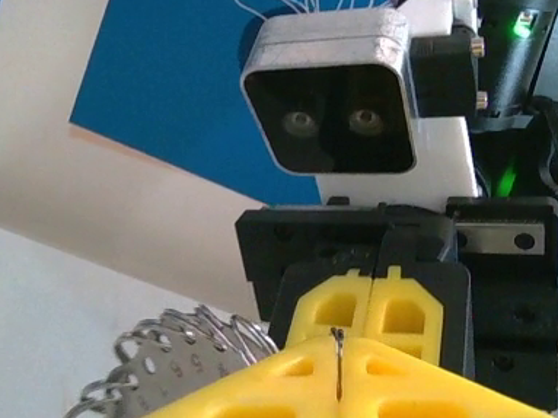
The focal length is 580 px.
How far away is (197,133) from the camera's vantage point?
70.3 centimetres

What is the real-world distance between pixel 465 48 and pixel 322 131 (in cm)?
4.2

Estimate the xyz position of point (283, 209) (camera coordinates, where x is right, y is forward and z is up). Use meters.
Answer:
(0.002, 0.190, 0.000)

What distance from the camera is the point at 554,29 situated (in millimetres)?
210

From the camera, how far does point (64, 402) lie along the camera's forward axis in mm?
540

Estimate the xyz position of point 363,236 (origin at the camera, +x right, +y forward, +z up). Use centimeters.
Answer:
(2.6, 17.5, -0.8)

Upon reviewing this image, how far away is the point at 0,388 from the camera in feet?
1.735

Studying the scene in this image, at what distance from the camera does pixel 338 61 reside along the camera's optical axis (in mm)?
133

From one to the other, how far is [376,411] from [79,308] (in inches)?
24.35

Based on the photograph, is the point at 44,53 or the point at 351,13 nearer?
the point at 351,13

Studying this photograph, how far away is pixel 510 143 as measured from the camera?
249 mm

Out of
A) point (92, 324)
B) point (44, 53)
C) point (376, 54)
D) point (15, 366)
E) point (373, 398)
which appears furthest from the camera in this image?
point (44, 53)

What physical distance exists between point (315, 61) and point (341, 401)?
0.086 meters

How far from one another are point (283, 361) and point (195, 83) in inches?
24.58

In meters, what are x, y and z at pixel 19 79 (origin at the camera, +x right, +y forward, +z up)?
(-0.304, 0.690, 0.153)

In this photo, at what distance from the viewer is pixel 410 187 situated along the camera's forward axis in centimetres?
18.2

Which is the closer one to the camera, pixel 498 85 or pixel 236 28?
pixel 498 85

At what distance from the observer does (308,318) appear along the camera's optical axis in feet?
0.502

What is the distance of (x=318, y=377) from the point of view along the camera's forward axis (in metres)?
0.079

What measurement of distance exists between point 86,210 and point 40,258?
0.096 m

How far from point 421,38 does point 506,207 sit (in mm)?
63

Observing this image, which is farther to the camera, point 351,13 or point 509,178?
point 509,178

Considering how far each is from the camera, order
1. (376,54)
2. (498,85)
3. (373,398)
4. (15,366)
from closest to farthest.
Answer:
(373,398) < (376,54) < (498,85) < (15,366)
